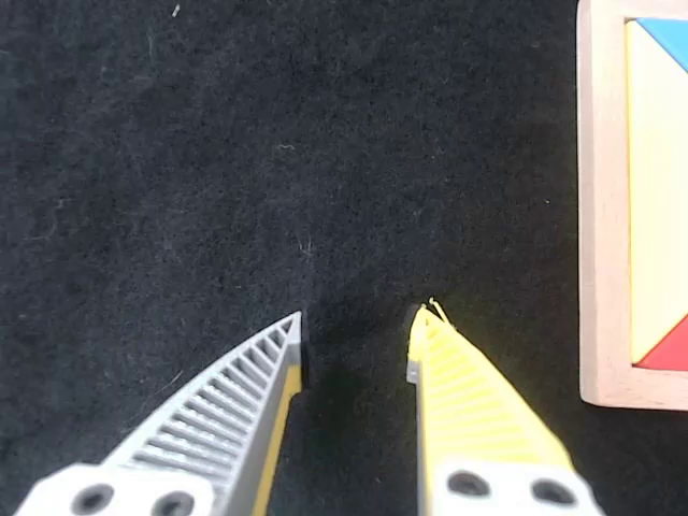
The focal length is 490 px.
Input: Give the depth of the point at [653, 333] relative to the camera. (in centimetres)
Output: 12.9 cm
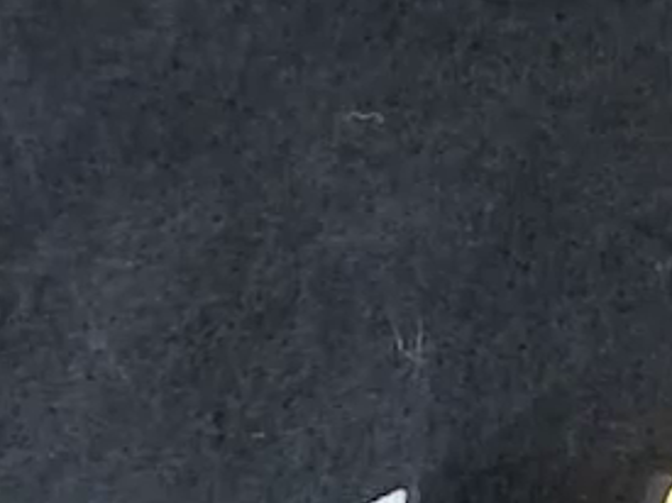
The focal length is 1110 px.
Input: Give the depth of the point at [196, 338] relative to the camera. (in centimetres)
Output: 14.1 cm
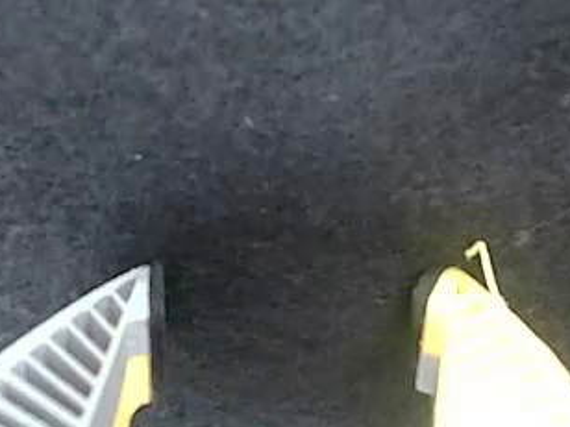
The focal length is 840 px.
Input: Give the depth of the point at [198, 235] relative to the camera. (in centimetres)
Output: 11.1 cm
